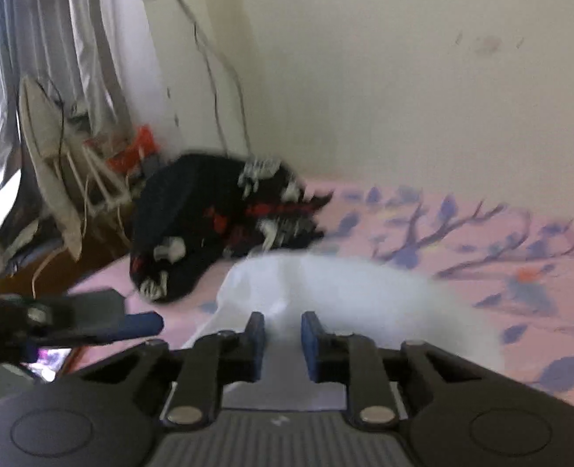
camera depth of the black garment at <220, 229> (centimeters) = 40.8
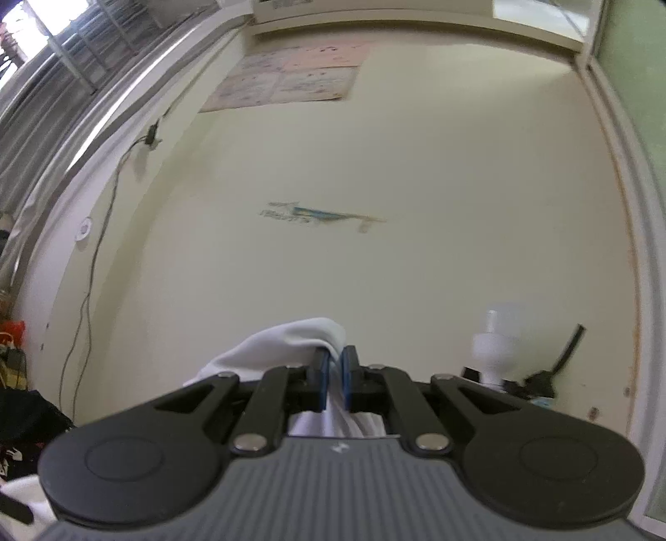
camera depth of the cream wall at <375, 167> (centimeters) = 64.9
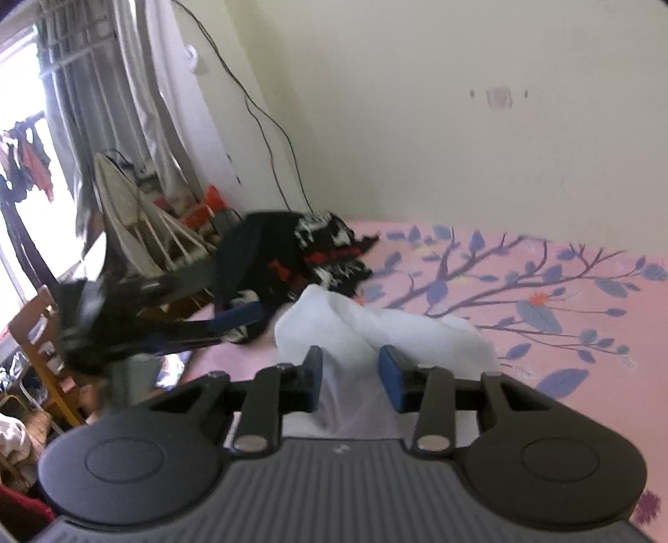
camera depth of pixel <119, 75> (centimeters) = 121.9
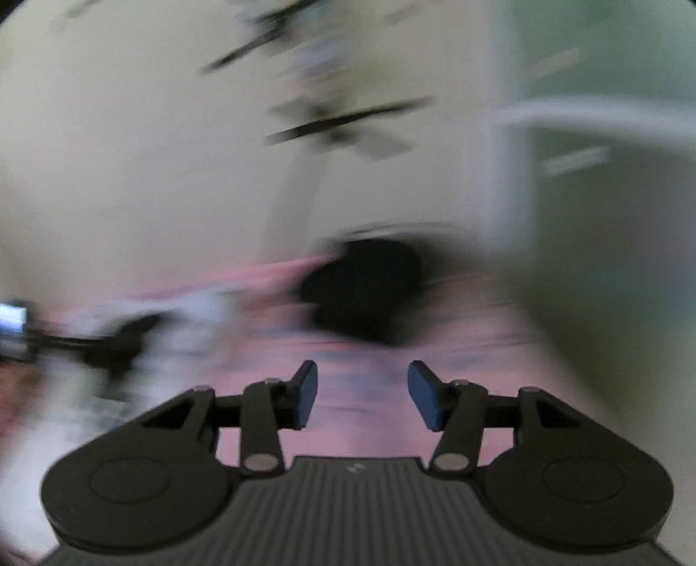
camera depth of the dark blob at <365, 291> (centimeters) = 34.5
